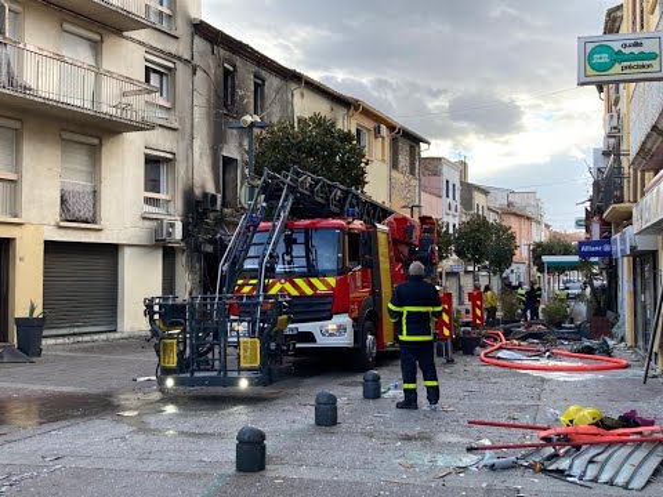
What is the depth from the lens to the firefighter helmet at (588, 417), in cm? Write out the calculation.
Edges: (574, 416), (603, 416)
Actual size parallel to the image plane ≈ 25.8 cm
Size in pixels = 603 - 574 = 29 px
Focal length ≈ 760 px
Depth = focal length · actual size / size in pixels = 760 · 25.8 / 29 = 676.1 cm
